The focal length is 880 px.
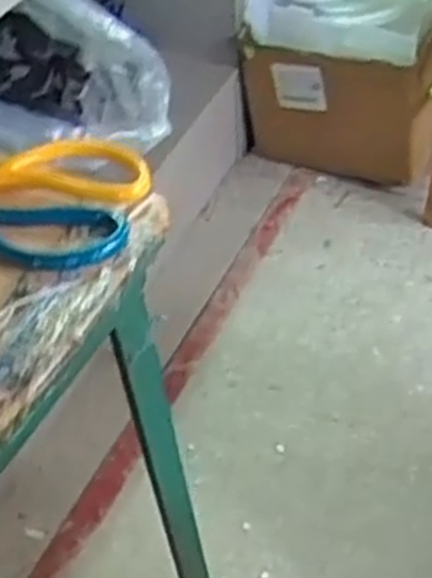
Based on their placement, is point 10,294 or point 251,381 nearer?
point 10,294

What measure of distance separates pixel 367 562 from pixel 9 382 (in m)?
0.919

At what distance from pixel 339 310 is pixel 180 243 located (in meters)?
0.442

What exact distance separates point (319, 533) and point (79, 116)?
0.690m

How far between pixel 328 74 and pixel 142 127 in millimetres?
551

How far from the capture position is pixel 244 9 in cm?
173.3

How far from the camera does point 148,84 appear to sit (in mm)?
1290

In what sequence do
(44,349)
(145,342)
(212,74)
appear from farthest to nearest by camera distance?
(212,74), (145,342), (44,349)

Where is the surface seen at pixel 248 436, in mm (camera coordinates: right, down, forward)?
(53, 236, 1404)

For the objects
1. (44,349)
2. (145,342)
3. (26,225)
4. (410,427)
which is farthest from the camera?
(410,427)

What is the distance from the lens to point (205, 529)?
4.125 feet

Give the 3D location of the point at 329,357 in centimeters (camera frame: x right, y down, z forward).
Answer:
(19.8, 12.0, 151.6)

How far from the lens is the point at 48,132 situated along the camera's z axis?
124.5 cm

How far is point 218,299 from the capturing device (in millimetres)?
1644

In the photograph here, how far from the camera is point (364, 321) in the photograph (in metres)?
1.580

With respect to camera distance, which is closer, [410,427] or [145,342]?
[145,342]

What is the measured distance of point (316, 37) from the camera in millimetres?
1623

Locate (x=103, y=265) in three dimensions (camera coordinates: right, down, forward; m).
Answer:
(-0.063, -0.013, 0.501)

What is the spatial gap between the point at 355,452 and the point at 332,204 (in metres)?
0.629

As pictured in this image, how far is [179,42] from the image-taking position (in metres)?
1.731

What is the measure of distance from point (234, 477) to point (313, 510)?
131 millimetres

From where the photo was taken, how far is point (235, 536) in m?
1.254

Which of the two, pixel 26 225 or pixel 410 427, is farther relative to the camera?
pixel 410 427
